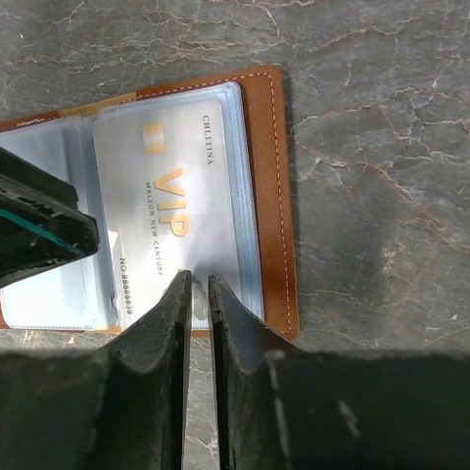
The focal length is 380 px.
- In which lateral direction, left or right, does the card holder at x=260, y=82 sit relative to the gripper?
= right
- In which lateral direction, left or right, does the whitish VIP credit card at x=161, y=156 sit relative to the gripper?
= left
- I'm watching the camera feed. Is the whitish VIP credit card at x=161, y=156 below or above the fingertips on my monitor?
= above
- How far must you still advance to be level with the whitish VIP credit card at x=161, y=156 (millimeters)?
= 38
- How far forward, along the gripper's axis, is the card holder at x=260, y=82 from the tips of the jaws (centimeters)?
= 5.1
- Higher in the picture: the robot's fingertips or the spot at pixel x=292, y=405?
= the robot's fingertips
